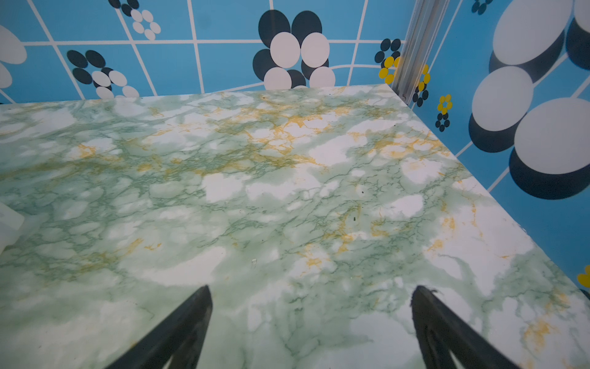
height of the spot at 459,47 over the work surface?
8.2 cm
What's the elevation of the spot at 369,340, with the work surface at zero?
0.0 cm
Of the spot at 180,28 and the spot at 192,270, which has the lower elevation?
the spot at 192,270
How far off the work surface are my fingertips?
7.5 cm
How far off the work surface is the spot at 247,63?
3.3 cm
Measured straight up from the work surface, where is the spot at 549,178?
1.9 cm
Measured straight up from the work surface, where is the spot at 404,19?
9.7 cm
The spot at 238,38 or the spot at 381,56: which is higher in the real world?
the spot at 238,38
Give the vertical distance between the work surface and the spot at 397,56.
3.9 cm
